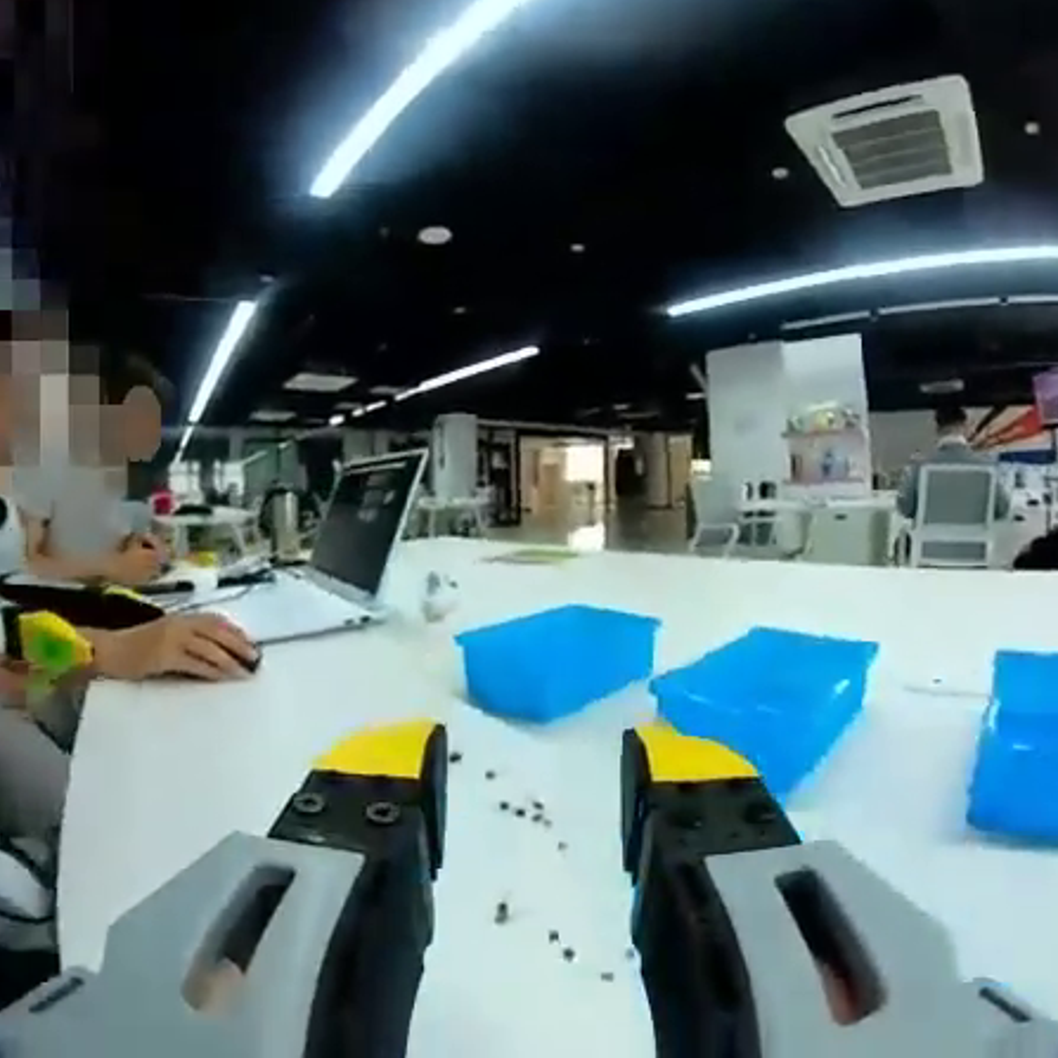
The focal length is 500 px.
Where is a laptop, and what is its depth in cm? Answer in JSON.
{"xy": [370, 519], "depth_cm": 76.7}
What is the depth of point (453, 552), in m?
1.40
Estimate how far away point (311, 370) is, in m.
4.98
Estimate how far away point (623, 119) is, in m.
1.86
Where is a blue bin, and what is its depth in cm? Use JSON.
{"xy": [545, 666], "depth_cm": 36.5}
